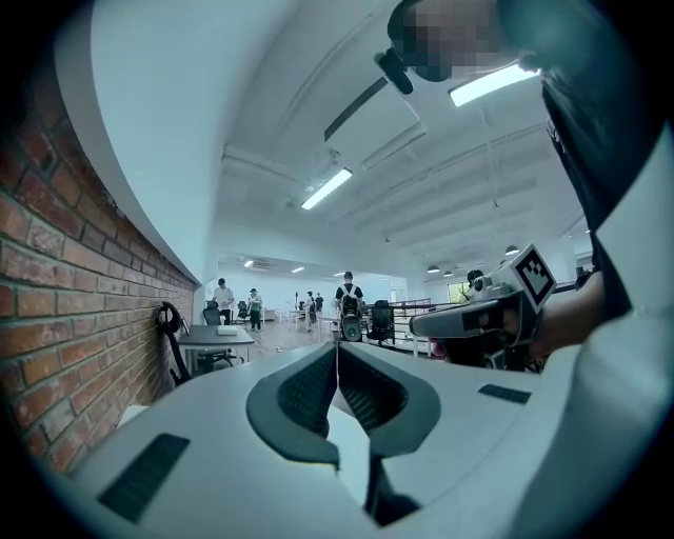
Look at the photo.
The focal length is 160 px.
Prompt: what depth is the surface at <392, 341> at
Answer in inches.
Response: 132.6

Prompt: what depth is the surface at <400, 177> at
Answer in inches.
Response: 109.5

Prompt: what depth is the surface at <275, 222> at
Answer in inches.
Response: 134.1

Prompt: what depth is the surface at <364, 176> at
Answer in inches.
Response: 109.7

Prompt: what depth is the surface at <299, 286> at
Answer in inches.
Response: 220.3

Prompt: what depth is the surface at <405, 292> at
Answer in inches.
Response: 212.0

